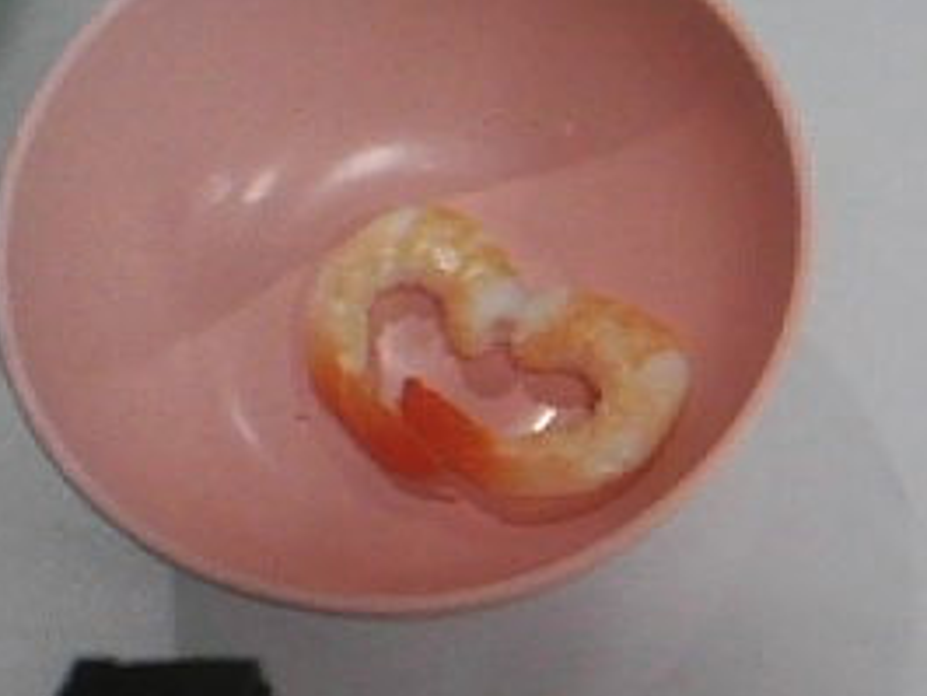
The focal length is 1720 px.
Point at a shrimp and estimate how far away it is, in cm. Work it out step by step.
Location: (620, 351)
Opposite edges: (427, 478), (527, 290)
Apparent span = √((527 − 427)² + (478 − 290)²) = 213 px
True span ≈ 4.1 cm
Distance = focal length × true span ÷ apparent span = 1720 × 4.1 ÷ 213 = 33.1 cm
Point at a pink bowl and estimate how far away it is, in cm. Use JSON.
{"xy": [365, 47], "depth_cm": 32.6}
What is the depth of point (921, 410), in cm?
32.9
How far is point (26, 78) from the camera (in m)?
0.364
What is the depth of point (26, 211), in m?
0.286
